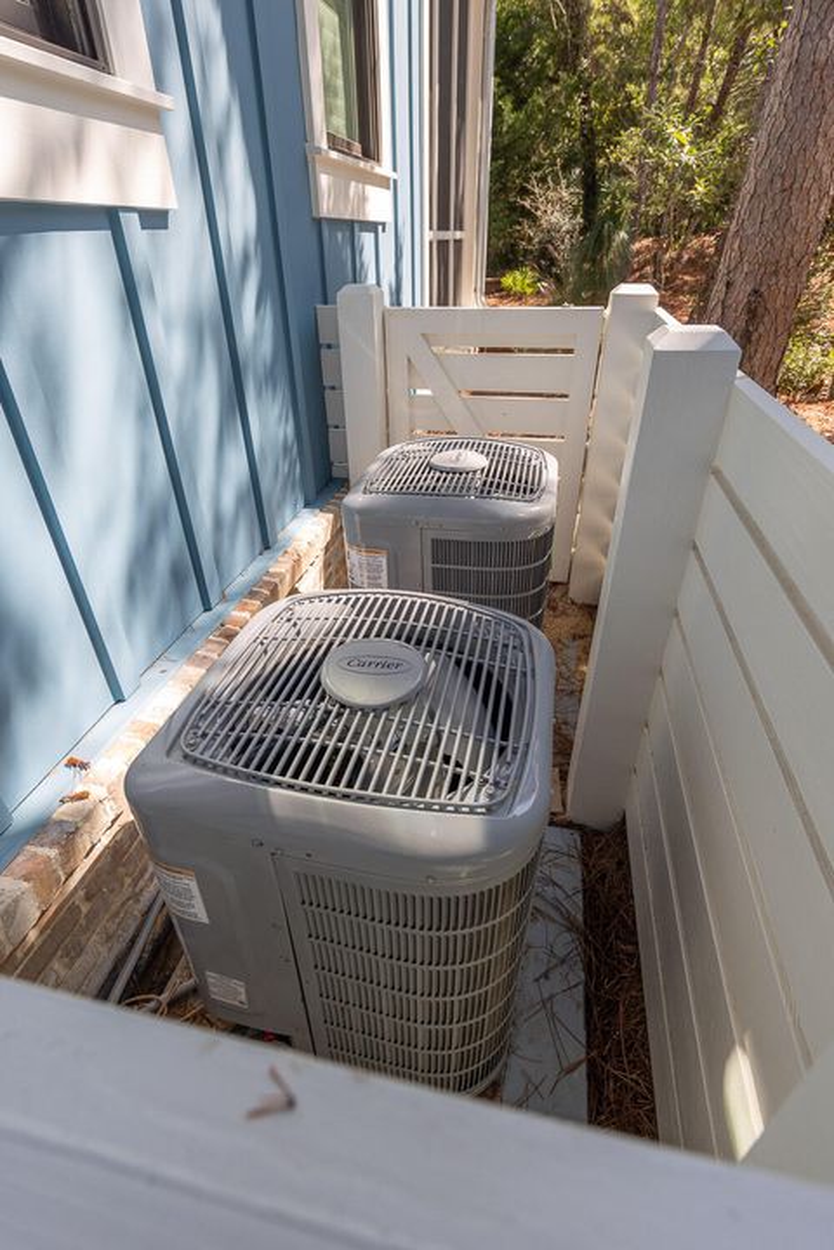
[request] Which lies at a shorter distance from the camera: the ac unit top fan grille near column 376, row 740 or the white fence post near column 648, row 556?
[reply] The ac unit top fan grille is closer.
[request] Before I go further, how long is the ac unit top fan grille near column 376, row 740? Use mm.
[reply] I'd say 599 mm.
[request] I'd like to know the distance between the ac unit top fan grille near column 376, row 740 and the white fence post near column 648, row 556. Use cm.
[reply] They're about 97.5 cm apart.
